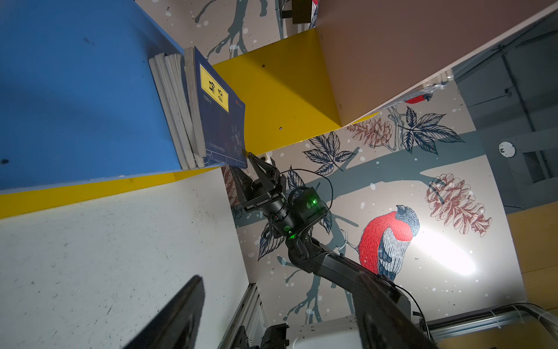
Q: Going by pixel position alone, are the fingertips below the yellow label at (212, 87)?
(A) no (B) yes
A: (B)
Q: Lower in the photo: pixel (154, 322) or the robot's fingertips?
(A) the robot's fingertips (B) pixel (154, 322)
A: (B)
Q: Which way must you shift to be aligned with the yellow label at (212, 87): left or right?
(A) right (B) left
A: (B)
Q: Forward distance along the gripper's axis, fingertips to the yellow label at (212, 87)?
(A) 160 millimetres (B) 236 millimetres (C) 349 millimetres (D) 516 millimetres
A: (B)
